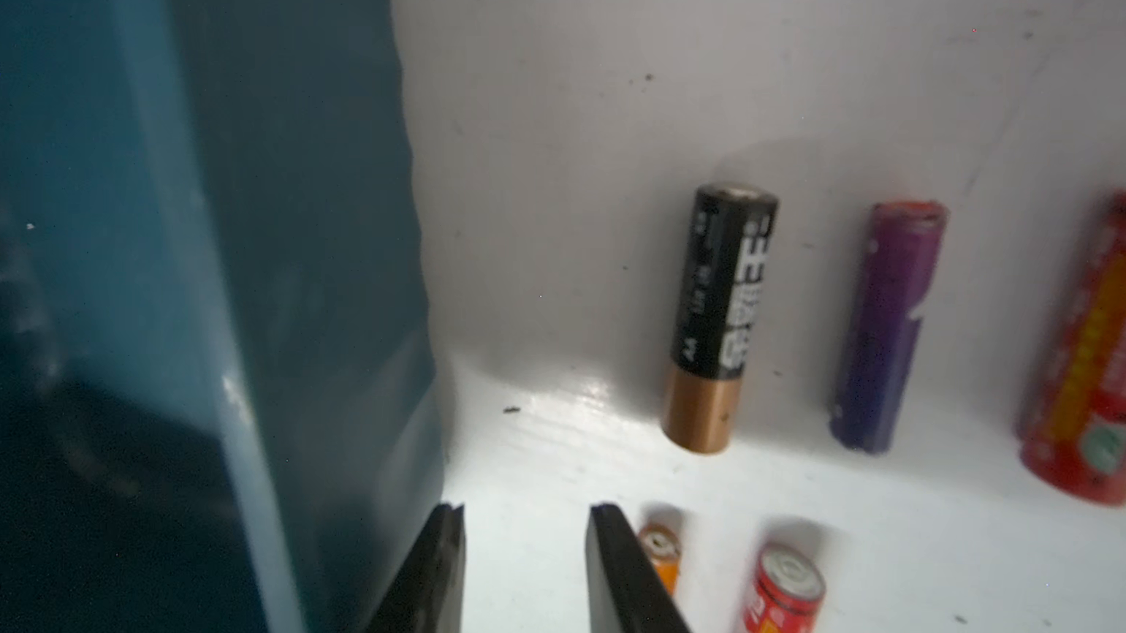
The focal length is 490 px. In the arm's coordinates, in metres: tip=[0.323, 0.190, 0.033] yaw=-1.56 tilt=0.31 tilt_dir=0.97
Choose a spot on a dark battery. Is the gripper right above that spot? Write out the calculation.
Dark battery: at (733, 213)
Spot straight below the gripper: (543, 445)
Offset right in the picture: about 0.034 m
Offset up in the picture: about 0.058 m
Picture right, in the arm's axes = (cos(yaw), sin(yaw)) = (cos(-1.56), sin(-1.56)) = (0.011, -1.000)
Picture up, in the arm's axes = (-sin(yaw), cos(yaw)) = (1.000, 0.011)
Move = offset right * picture right + offset up * picture up = 0.034 * (0.011, -1.000) + 0.058 * (1.000, 0.011) = (0.058, -0.033) m
Target = tip + move = (0.323, 0.190) + (0.058, -0.033) = (0.381, 0.157) m
Length of the move = sqrt(0.058^2 + (-0.033)^2) = 0.067 m
Lined up (within 0.02 m)? 0.067 >= 0.02, so no
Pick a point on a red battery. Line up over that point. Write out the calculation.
Red battery: at (787, 596)
Spot straight below the gripper: (543, 445)
Offset right in the picture: about 0.054 m
Offset up in the picture: about -0.017 m
Picture right, in the arm's axes = (cos(yaw), sin(yaw)) = (cos(-1.56), sin(-1.56)) = (0.011, -1.000)
Picture up, in the arm's axes = (-sin(yaw), cos(yaw)) = (1.000, 0.011)
Move = offset right * picture right + offset up * picture up = 0.054 * (0.011, -1.000) + (-0.017) * (1.000, 0.011) = (-0.016, -0.054) m
Target = tip + move = (0.323, 0.190) + (-0.016, -0.054) = (0.307, 0.136) m
Length of the move = sqrt((-0.016)^2 + (-0.054)^2) = 0.056 m
Already lined up (within 0.02 m)? 0.056 >= 0.02, so no
